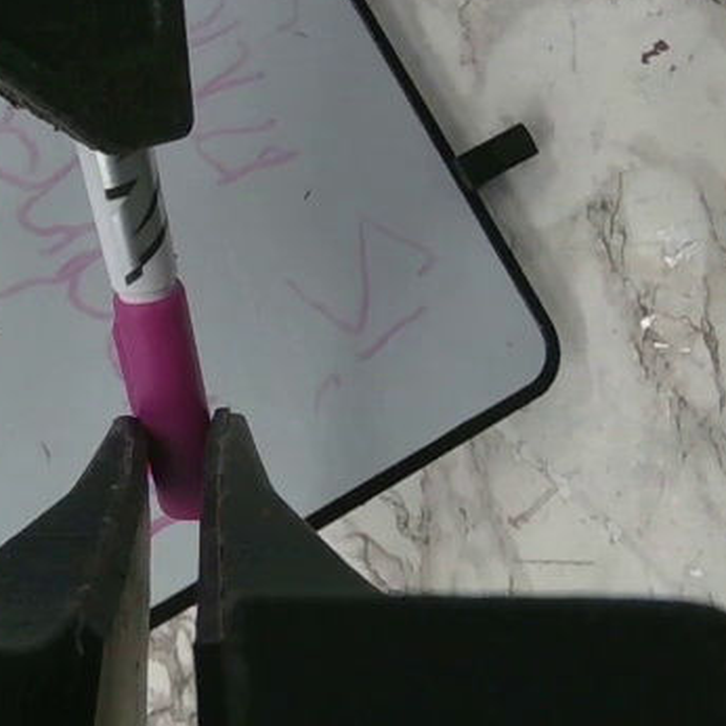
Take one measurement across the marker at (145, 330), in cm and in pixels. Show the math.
Actual size ≈ 1.2 cm
Edge pixels: (113, 337), (189, 322)
Size in pixels = sqrt((189 - 113)^2 + (337 - 322)^2) = 77 px
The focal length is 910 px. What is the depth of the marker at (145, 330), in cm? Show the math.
Depth = focal length * actual size / size in pixels = 910 * 1.2 / 77 = 14.2 cm
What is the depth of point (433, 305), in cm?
31.7
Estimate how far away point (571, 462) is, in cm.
35.0
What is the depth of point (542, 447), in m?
0.356
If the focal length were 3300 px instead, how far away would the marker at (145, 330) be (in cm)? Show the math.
Depth = focal length * actual size / size in pixels = 3300 * 1.2 / 77 = 51.4 cm
